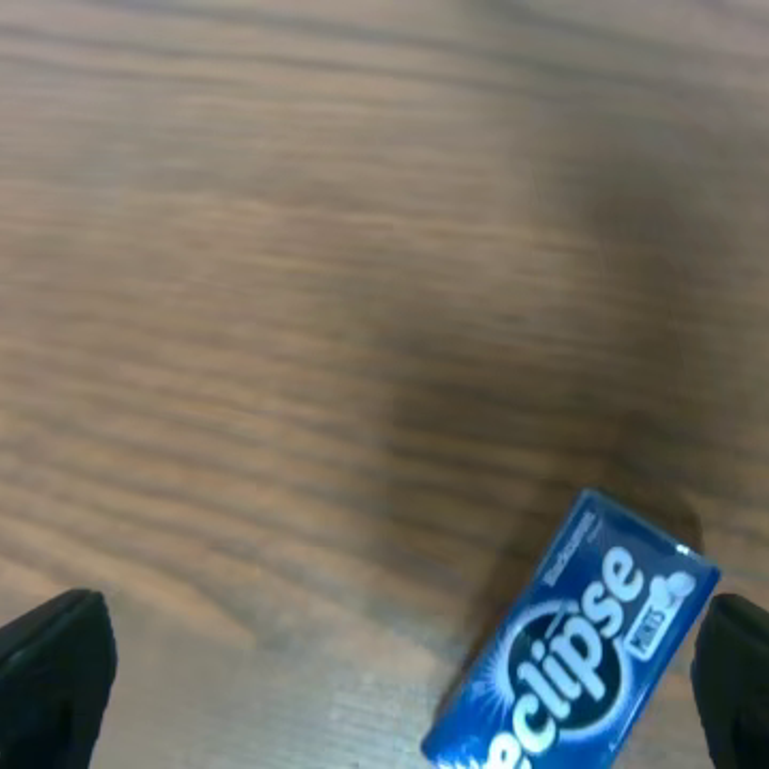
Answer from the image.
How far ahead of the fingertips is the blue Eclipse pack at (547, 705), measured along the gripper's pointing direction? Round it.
4 cm more.
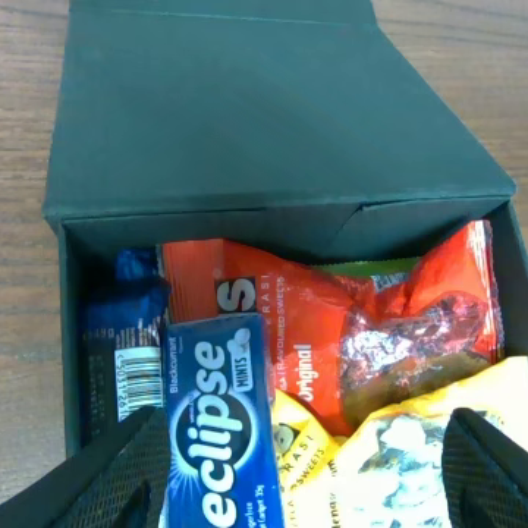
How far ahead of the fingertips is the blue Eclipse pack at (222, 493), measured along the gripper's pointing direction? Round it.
3 cm more.
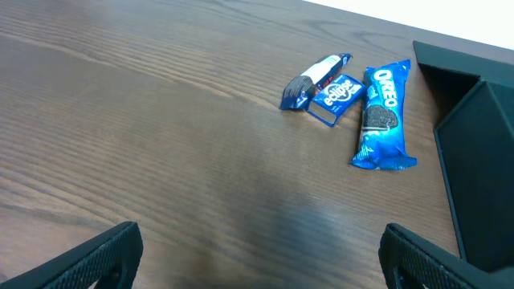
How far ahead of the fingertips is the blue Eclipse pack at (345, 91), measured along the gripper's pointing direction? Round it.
24 cm more.
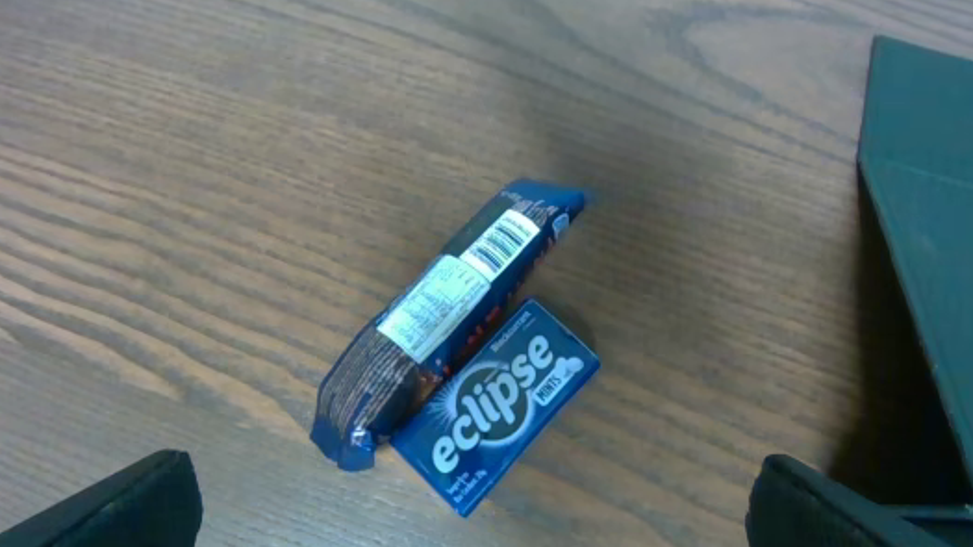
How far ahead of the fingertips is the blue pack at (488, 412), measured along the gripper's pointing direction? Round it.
10 cm more.
